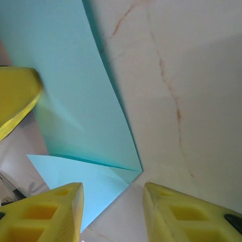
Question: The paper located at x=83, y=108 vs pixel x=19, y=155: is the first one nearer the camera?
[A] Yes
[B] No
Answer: A

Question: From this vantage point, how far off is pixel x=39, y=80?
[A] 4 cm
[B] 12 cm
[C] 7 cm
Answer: B

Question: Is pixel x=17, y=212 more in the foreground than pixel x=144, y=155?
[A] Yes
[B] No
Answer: A

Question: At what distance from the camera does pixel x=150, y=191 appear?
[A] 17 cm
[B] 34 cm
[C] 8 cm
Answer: C

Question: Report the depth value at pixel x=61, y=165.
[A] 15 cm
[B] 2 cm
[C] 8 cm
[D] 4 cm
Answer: A

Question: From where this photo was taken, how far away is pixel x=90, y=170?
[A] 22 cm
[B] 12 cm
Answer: B

